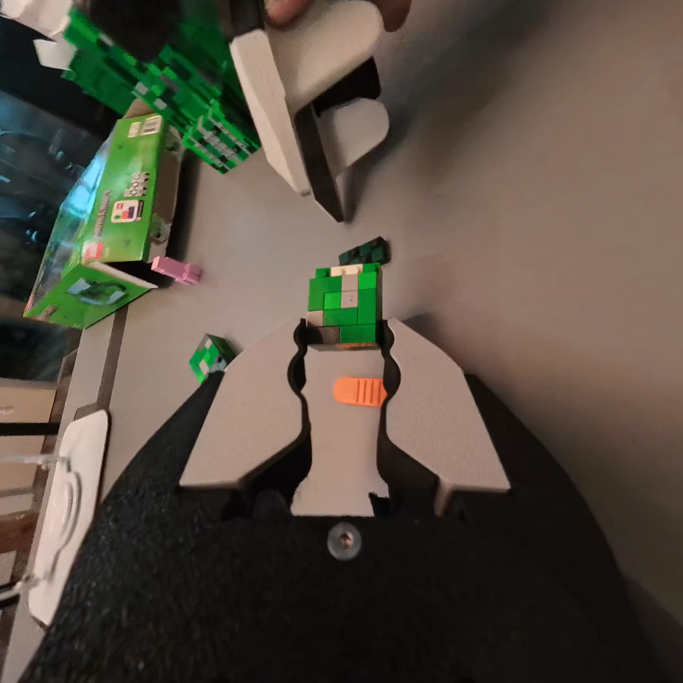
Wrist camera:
Which sits closer to the camera, pixel (300, 413) or the white tray at (66, 499), in this frame? Answer in a sentence.
Of pixel (300, 413) and the white tray at (66, 499), nearest the camera position is pixel (300, 413).
Distance from camera to the green box at (100, 236): does it exceed 800 mm? (yes/no)
no
Find the depth of the large green build at (159, 96). Measure in mm. Answer in a sentence.
From where the picture was taken, the large green build at (159, 96) is about 269 mm away.
is the small dark green plate at (364, 251) further away than 100 mm from cam
(yes/no)
yes
I need the actual distance from the large green build at (159, 96) to the orange brick separator at (358, 391), not the on-screen one. Measure in mm. Answer in a sentence.
The large green build at (159, 96) and the orange brick separator at (358, 391) sit about 333 mm from each other.
please estimate depth for the small green cube at (210, 356)
Measure in mm. Answer in a sentence.
The camera is separated from the small green cube at (210, 356) by 235 mm.
Which of these two is further from the camera: pixel (91, 478), the orange brick separator at (358, 391)? Answer in a sentence.
Seen from the camera, of pixel (91, 478) and the orange brick separator at (358, 391) the further one is pixel (91, 478).
